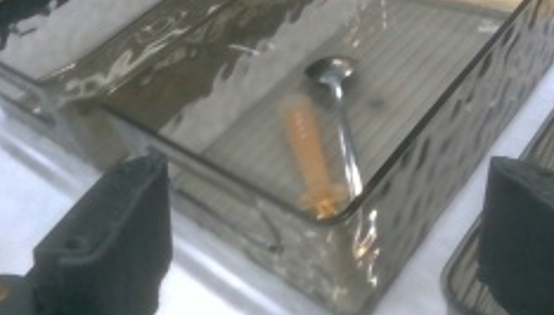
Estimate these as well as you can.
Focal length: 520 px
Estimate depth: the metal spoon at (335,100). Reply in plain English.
The distance from the camera to the metal spoon at (335,100) is 325mm.
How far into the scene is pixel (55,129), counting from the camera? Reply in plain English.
Pixel (55,129) is at a depth of 337mm.
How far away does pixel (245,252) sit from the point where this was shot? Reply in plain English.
Seen from the camera, pixel (245,252) lies at a depth of 259mm.
